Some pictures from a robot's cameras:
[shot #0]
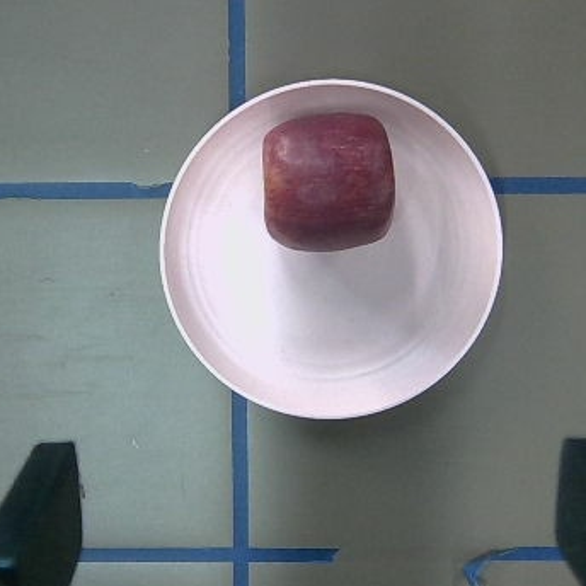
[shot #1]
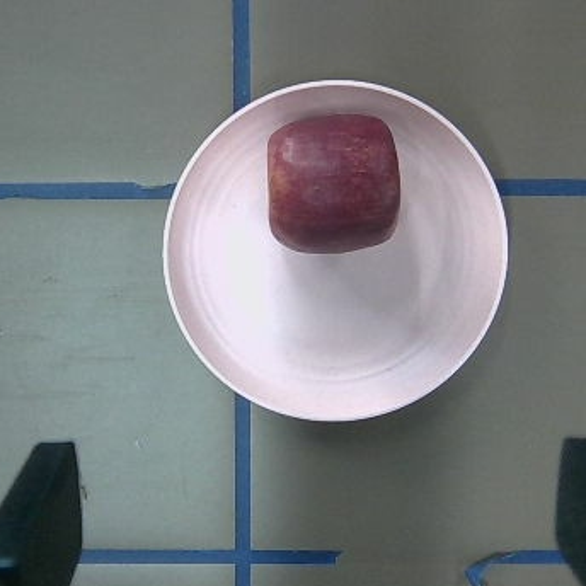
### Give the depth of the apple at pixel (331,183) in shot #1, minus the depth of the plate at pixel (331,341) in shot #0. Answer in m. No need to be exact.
-0.09 m.

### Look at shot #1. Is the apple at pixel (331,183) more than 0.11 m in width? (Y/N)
N.

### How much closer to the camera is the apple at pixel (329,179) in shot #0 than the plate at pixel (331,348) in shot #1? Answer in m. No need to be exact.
0.09 m.

